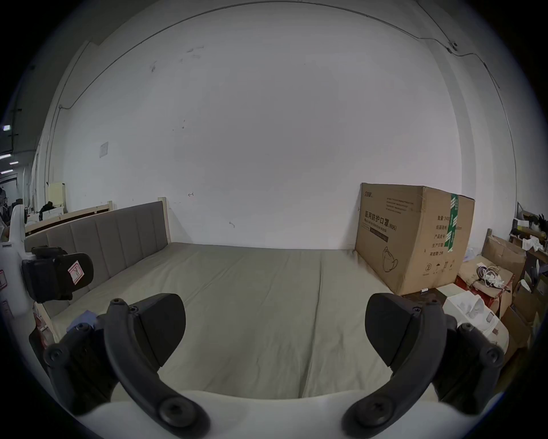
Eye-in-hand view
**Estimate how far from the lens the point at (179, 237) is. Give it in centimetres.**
Roughly 121.0 cm

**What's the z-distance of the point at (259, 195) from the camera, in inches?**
Roughly 43.3 in

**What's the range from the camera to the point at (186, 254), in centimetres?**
Roughly 98.3 cm

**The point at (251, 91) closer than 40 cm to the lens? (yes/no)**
No

